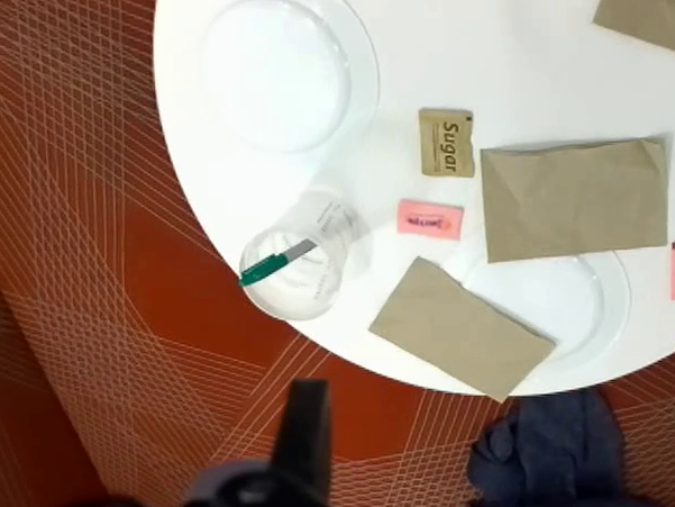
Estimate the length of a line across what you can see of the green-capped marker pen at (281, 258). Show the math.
True span ≈ 7.8 cm
Opposite edges: (239, 282), (312, 242)
Span in the image = sqrt((312 - 239)^2 + (282 - 242)^2) = 83 px
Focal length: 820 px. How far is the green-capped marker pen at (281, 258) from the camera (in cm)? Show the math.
Depth = focal length * true span / span in the image = 820 * 7.8 / 83 = 77.1 cm
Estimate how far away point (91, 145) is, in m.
1.110
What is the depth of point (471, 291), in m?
0.838
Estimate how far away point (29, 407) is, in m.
1.303
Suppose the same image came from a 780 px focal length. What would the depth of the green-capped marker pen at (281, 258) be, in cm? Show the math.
Depth = focal length * true span / span in the image = 780 * 7.8 / 83 = 73.3 cm
